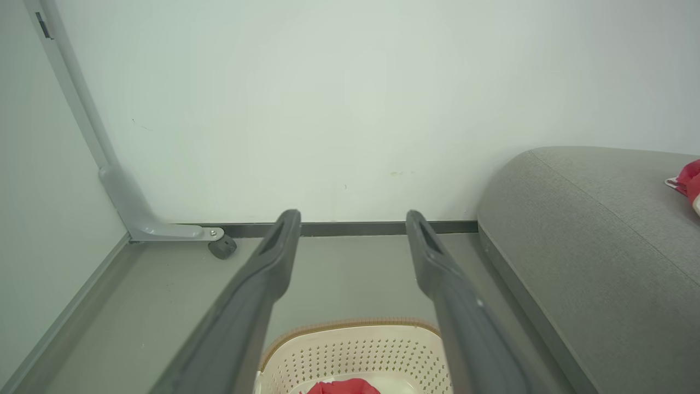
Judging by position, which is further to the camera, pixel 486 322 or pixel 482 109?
pixel 482 109

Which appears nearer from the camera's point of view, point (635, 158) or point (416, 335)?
point (416, 335)

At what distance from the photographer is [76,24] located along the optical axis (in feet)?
1.382

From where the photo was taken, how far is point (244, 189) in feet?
2.161

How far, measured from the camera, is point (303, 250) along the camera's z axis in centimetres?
72.7

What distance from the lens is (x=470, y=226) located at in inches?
32.72

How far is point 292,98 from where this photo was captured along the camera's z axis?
54.4 centimetres

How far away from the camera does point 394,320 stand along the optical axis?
44.2 centimetres

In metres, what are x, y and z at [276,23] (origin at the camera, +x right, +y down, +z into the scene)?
(-0.132, -0.329, 0.464)

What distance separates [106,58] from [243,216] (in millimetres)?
419

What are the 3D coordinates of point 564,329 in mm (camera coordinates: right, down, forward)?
(387, 220, 471)

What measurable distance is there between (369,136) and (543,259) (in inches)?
17.35

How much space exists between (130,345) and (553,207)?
0.858 metres

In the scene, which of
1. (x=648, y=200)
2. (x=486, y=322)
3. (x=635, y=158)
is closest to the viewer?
(x=486, y=322)

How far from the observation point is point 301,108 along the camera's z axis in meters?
0.557

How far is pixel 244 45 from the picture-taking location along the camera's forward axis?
0.478 metres

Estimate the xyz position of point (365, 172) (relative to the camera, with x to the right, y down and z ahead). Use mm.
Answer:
(36, -92, 671)

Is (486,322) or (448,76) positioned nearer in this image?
(486,322)

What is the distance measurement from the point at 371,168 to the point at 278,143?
0.749ft

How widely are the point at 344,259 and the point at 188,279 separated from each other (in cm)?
37.9

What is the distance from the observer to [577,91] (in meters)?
0.598

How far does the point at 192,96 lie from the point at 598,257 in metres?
0.785

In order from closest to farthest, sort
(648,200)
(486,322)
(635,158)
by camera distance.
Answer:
1. (486,322)
2. (648,200)
3. (635,158)
